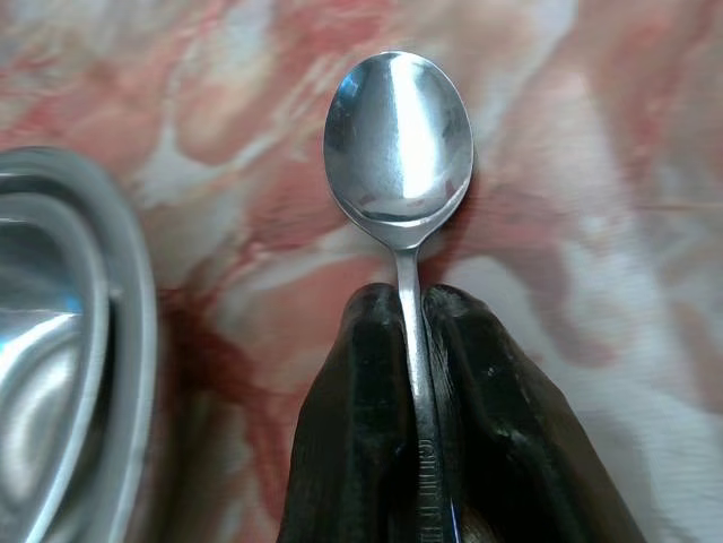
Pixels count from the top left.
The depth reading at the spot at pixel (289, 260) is 13.8 cm.
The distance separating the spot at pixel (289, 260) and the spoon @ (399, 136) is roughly 5.0 cm.
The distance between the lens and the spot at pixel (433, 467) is 8.1 cm.
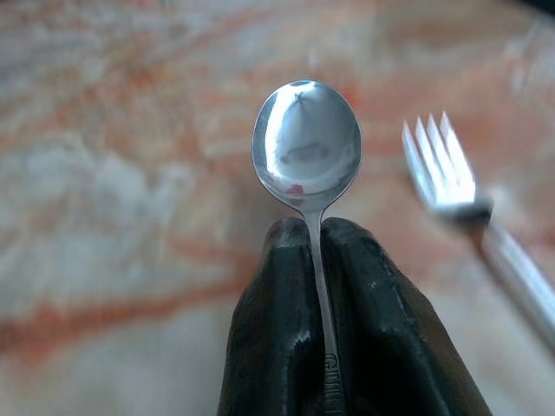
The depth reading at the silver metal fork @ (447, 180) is 14.6 cm.
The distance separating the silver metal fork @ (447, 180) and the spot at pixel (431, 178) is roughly 0.7 cm.
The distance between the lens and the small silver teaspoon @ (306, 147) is 12.6 cm.
